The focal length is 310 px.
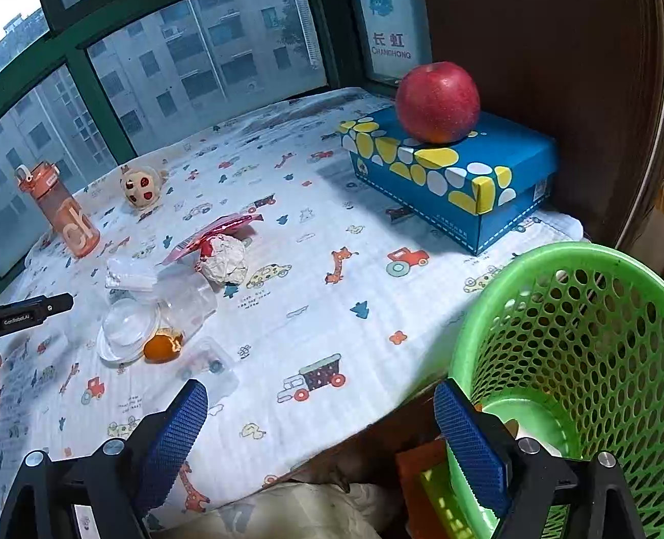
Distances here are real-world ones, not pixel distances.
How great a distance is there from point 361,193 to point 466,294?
204mm

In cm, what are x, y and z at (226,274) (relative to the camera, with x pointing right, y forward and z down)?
(-11.1, 31.8, 0.5)

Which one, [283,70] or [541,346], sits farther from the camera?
[283,70]

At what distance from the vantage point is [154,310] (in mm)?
311

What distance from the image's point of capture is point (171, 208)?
0.499m

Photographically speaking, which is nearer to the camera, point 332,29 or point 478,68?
point 478,68

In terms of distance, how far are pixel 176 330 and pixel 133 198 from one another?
362 millimetres

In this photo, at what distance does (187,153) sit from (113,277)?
502 mm

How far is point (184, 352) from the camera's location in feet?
0.920

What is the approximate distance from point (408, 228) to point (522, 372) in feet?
0.735

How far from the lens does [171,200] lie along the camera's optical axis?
1.709 feet

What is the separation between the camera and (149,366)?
0.904 feet

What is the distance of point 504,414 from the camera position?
0.336 meters

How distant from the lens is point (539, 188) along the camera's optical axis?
289 millimetres

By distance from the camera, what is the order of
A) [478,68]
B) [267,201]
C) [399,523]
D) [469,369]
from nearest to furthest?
[469,369] < [478,68] < [267,201] < [399,523]

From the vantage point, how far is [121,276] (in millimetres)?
283

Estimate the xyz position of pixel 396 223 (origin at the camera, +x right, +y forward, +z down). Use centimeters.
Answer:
(7.2, 34.4, -5.2)

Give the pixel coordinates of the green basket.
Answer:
(589, 278)

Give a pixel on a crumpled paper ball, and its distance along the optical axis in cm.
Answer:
(225, 258), 31.1 cm
